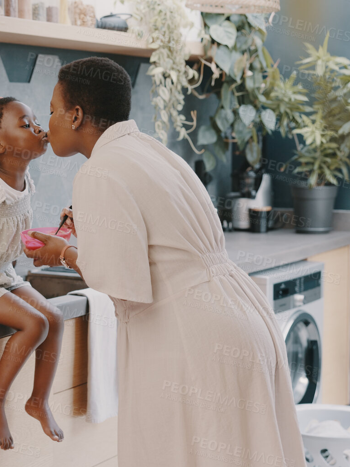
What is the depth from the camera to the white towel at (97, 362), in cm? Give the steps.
Opposite edges: (89, 287), (109, 418)
Actual size across the view ≈ 38.1 cm
Size in the image = √((109 - 89)² + (418 - 287)²) = 133 px
Focal length ≈ 710 px
Depth = focal length × actual size / size in the image = 710 × 38.1 / 133 = 203.4 cm
